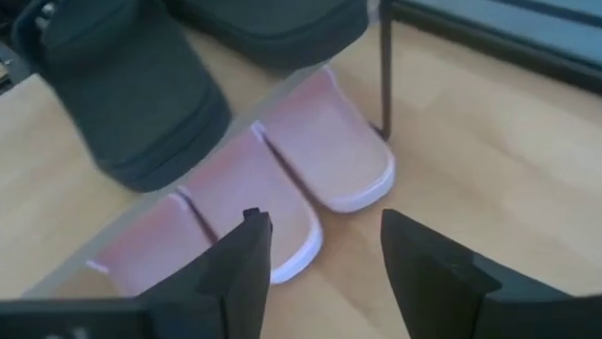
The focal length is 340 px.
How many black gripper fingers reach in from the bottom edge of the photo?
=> Two fingers
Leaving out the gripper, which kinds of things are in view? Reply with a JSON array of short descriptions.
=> ["pale pinkish-white rounded bins", "dark rounded bins", "light wood-coloured surface"]
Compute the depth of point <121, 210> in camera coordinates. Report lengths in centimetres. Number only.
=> 17.9
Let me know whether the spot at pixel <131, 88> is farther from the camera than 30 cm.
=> Nope
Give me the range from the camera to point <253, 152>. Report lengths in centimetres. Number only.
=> 33.6
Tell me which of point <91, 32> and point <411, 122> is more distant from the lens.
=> point <411, 122>
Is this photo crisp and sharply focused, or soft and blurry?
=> The photo is soft and somewhat blurry.
